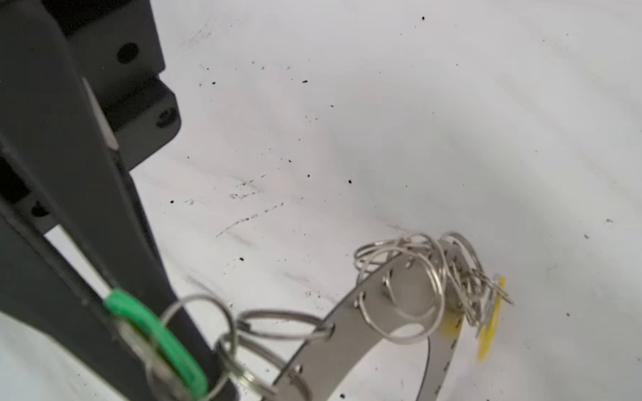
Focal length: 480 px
How far is the point at (618, 14) located from the point at (253, 62)? Use centimetres. Answer in JSON. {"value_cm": 27}
Which is farther from the spot the photo was taken from, the point at (618, 14) or the point at (538, 189)? Answer in JSON. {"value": "point at (618, 14)"}
Please identify which of the point at (19, 237) and the point at (253, 62) is nearest the camera. Answer in JSON. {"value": "point at (19, 237)"}
Can you see whether the point at (632, 275) or the point at (164, 353) is farther from the camera? Answer in JSON. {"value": "point at (632, 275)"}
Straight-line distance, the point at (632, 275) to the point at (164, 353)? Use centimetres. Answer in JSON. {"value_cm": 22}
distance camera the point at (528, 232)
Use centimetres. Answer in JSON. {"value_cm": 24}
Work out how far the point at (19, 237) is from the point at (538, 189). Use centimetres. Answer in JSON. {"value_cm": 24}
